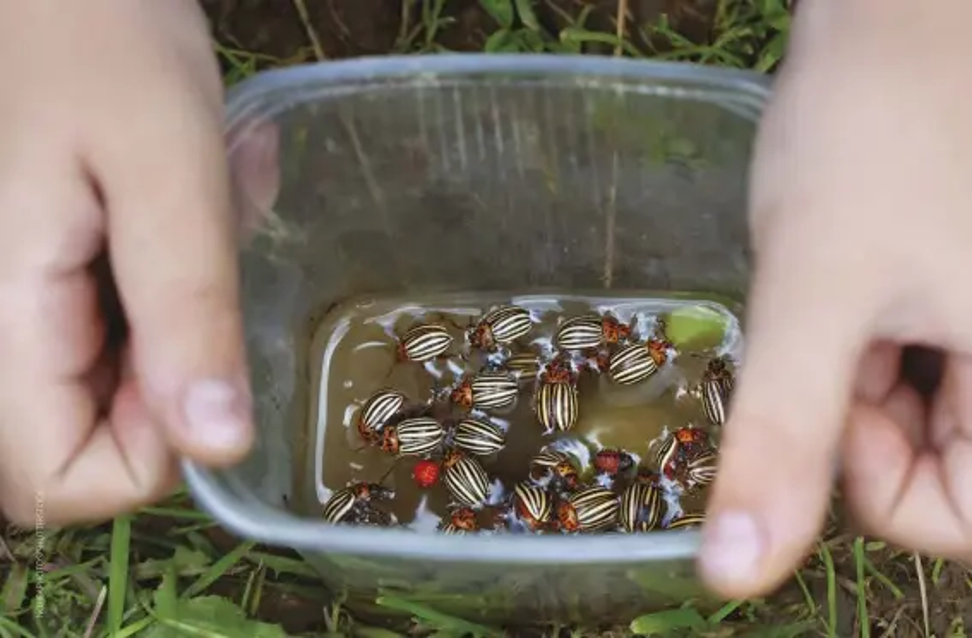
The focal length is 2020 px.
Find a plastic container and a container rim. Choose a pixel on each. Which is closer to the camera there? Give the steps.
Plastic container: pixel (472, 230), depth ≈ 37.1 cm
Container rim: pixel (412, 542), depth ≈ 29.5 cm
Compare the depths: 29.5 < 37.1
Closer: container rim
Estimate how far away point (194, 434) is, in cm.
28.1
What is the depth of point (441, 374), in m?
0.387
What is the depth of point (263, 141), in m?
0.333
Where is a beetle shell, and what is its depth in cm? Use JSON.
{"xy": [414, 436], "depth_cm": 37.0}
